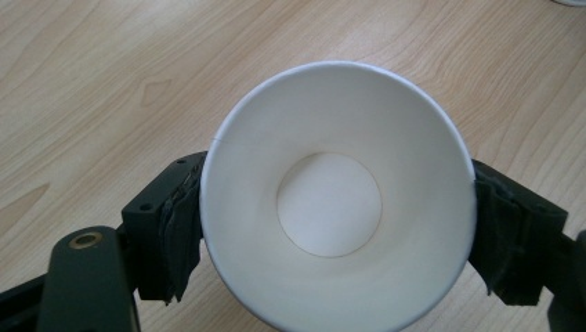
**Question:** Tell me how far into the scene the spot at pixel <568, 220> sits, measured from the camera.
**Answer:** 16.4 cm

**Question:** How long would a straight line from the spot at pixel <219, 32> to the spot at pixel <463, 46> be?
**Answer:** 15.1 cm

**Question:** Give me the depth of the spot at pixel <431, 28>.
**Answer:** 18.7 cm

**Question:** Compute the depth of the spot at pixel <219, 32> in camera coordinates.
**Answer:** 18.1 cm

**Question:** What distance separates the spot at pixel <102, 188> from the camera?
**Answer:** 15.8 cm

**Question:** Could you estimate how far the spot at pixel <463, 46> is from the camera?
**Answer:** 18.5 cm

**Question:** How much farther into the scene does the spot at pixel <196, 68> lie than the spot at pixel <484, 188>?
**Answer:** 9.7 cm

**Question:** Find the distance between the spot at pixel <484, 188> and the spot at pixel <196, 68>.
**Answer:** 15.7 cm

